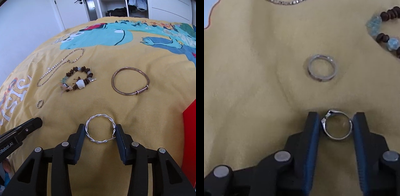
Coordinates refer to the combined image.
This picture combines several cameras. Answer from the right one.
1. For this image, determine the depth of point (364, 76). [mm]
140 millimeters
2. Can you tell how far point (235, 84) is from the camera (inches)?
4.5 inches
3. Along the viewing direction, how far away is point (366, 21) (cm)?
16.6 centimeters
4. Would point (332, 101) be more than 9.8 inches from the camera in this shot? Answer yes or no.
no
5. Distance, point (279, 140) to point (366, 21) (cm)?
13.0 centimeters
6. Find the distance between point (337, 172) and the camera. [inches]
4.2 inches
